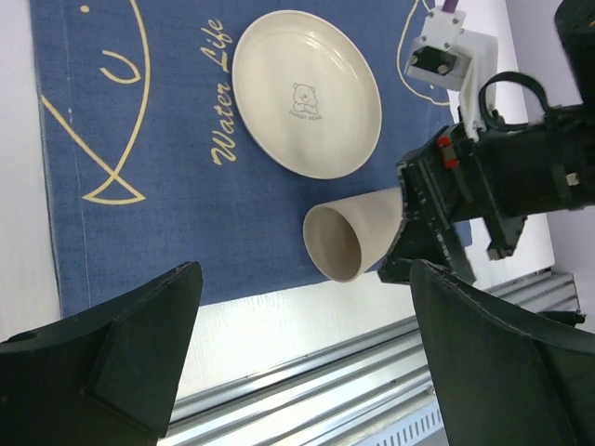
Pixel (131, 270) is further than pixel (99, 332) by how much in m?
=> It's 0.239 m deeper.
Is pixel (118, 41) at a shallower depth than pixel (552, 327)? Answer yes or no.
=> no
what depth is pixel (419, 353) at
Answer in m.
=> Around 0.481 m.
Depth estimate for pixel (131, 376), please. Answer in m.
=> Roughly 0.092 m from the viewpoint.
Does pixel (180, 343) fall at a range of less than 0.09 m from the camera? Answer yes or no.
=> no
